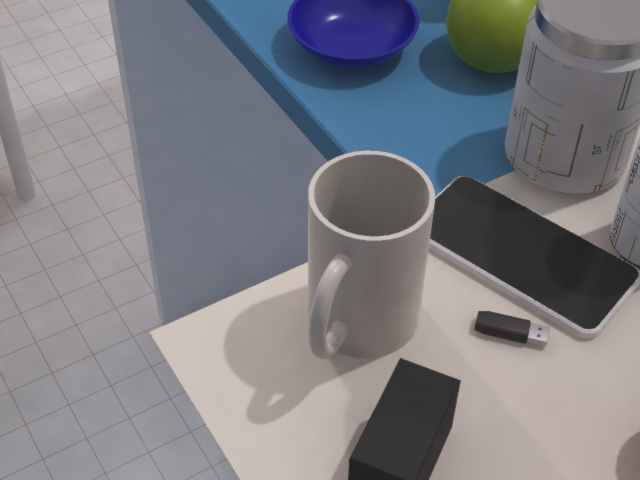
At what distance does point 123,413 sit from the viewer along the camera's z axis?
1383 millimetres

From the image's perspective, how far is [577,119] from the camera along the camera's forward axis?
0.67m

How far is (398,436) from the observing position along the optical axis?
54.2cm

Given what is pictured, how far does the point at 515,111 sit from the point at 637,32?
104 mm

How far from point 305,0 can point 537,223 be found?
0.28 meters

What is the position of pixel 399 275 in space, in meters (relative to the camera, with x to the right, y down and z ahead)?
(0.044, 0.020, 0.583)

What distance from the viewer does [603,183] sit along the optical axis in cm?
72.0

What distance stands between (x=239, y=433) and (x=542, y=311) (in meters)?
0.20

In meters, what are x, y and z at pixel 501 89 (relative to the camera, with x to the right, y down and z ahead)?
(0.138, -0.115, 0.806)

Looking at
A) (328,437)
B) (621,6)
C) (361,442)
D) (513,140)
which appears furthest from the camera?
(513,140)

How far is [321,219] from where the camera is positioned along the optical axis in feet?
1.86

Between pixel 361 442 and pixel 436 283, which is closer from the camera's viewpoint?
pixel 361 442

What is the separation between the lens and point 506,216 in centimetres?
70.3

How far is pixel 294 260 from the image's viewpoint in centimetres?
154.3

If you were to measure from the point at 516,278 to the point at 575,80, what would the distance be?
0.13 m

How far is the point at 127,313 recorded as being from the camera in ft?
4.91

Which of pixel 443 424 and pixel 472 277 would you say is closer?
pixel 443 424
